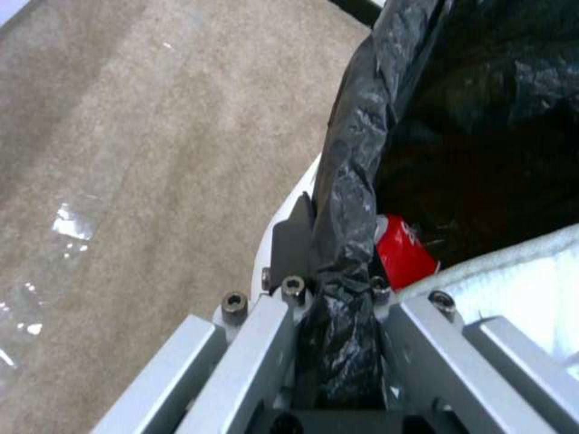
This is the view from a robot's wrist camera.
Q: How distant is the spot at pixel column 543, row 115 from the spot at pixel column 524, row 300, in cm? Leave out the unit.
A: 9.4
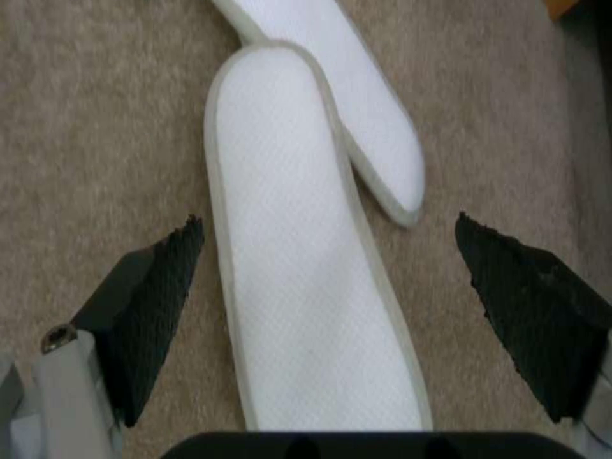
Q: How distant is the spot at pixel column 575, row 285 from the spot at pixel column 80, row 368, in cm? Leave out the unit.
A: 11.9
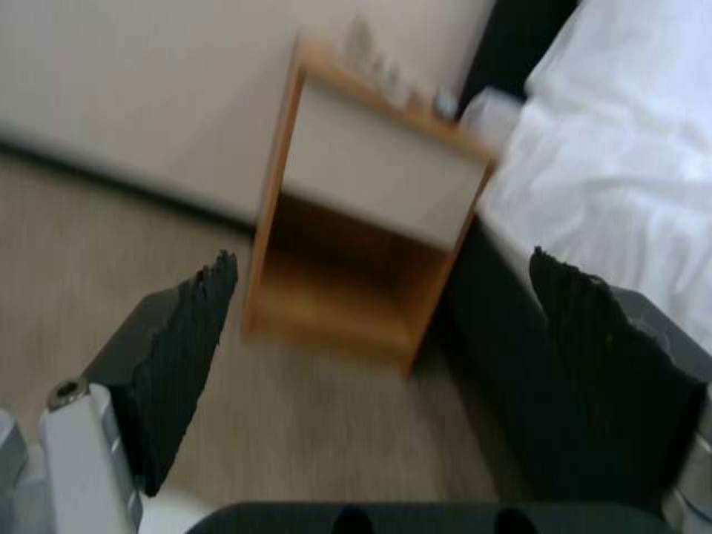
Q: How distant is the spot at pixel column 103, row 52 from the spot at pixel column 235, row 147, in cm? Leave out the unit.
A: 30.8
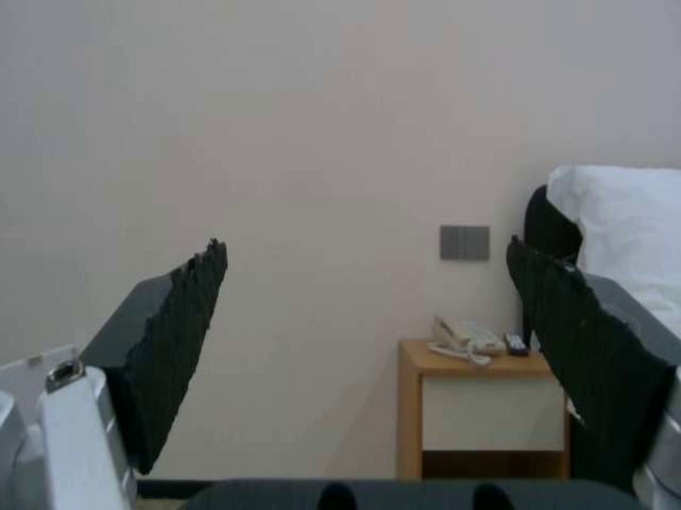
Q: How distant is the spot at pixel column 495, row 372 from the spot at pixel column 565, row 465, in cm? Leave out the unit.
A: 26.2
